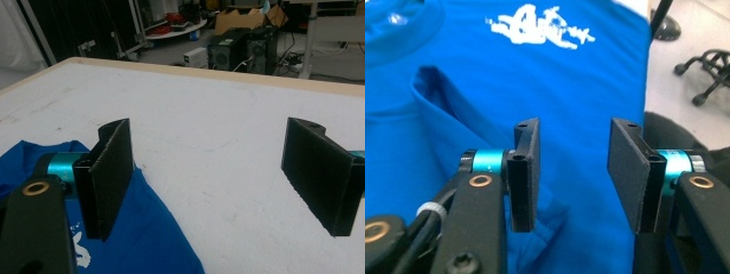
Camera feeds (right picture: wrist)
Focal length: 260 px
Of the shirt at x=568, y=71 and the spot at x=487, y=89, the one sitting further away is the shirt at x=568, y=71.
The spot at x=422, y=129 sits 15 cm from the camera.
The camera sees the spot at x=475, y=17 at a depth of 23 cm.
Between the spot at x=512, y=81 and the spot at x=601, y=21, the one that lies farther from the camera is the spot at x=601, y=21.
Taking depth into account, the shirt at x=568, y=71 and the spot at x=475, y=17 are 10 cm apart.
